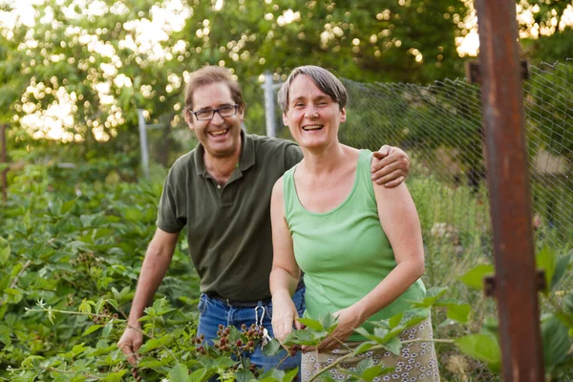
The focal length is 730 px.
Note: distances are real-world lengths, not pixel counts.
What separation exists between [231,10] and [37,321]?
229 inches

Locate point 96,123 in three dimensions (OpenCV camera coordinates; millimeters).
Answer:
(-2717, -965, 10422)

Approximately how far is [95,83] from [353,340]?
7271 millimetres

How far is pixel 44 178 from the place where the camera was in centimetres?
870

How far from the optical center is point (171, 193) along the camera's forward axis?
364cm

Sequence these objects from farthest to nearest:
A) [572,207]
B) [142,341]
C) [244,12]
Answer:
[244,12] → [572,207] → [142,341]

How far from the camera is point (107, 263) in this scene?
4.12 metres

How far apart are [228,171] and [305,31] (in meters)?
7.02

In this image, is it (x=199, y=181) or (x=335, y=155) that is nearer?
(x=335, y=155)

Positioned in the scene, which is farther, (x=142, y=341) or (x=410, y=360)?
(x=142, y=341)

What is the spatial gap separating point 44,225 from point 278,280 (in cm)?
257

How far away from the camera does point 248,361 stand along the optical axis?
2.26m

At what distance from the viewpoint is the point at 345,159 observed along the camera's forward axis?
2.49 metres

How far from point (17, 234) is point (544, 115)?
12.3ft

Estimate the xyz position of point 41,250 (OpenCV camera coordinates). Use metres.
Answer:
(-1.26, 0.31, 3.74)

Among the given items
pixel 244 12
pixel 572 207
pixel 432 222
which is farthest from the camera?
pixel 244 12

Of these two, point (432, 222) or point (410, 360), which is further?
point (432, 222)

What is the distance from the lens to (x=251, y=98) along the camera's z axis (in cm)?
922

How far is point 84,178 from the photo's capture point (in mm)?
10891

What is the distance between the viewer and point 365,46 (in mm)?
11406

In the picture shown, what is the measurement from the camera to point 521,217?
1.14m

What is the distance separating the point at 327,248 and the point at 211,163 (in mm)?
1356

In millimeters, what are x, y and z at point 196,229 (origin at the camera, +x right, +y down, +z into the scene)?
(-439, 188, 3535)
